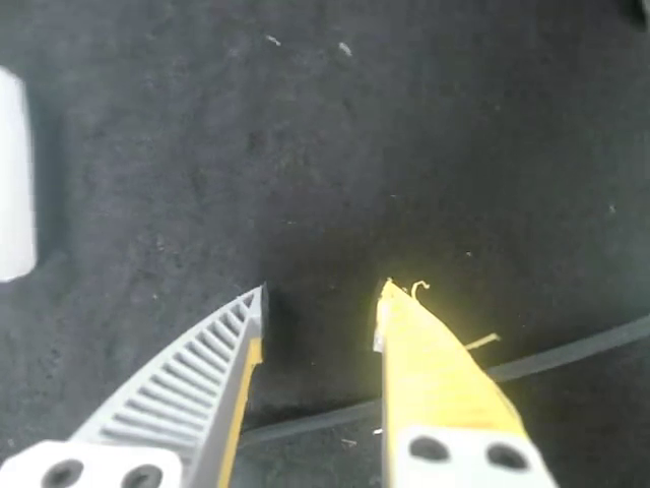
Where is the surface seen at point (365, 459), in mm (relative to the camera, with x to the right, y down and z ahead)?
(15, 63, 132)

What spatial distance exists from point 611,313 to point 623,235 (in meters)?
0.022

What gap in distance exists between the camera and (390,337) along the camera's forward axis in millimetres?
105

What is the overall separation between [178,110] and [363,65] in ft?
0.167

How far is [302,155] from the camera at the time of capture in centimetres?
12.6

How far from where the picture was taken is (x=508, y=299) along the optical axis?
0.130 metres

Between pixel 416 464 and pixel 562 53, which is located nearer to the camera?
pixel 416 464

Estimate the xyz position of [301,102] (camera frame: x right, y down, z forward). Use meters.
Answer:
(-0.003, -0.037, 0.125)

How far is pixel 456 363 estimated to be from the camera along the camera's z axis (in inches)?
3.63

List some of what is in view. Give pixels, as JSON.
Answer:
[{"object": "black cord", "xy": [568, 350]}]

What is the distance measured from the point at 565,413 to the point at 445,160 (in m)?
0.080

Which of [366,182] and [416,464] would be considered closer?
[416,464]

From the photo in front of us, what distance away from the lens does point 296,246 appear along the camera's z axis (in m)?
0.127

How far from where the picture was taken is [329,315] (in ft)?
0.423

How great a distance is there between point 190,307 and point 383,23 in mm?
93

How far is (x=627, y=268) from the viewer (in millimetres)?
131

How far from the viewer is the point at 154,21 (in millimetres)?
122
